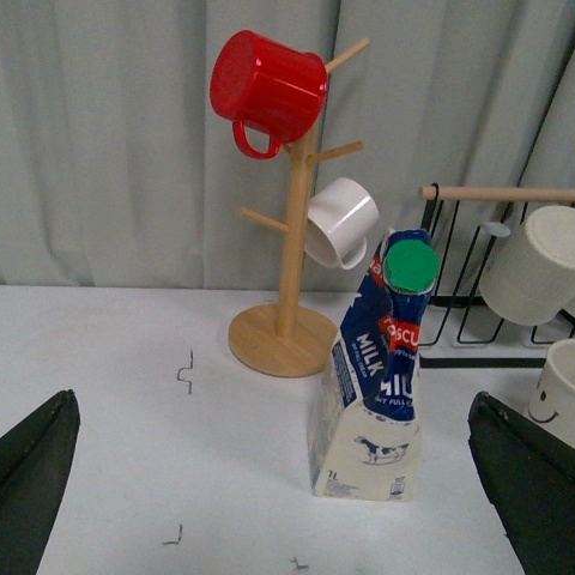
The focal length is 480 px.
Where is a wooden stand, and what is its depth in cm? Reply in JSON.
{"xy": [282, 338], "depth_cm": 52.7}
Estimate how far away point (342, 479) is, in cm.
35.4
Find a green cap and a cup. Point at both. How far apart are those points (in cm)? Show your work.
Green cap: at (411, 262), depth ≈ 27.7 cm
Cup: at (343, 215), depth ≈ 46.4 cm
Gap across the image ≈ 6.0 cm
Depth gap = 46.4 - 27.7 = 18.7 cm
Distance = sqrt(gap across the image^2 + depth gap^2) = sqrt(6.0^2 + 18.7^2) = 19.6 cm
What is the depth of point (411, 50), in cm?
44.5
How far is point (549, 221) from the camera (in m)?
0.43
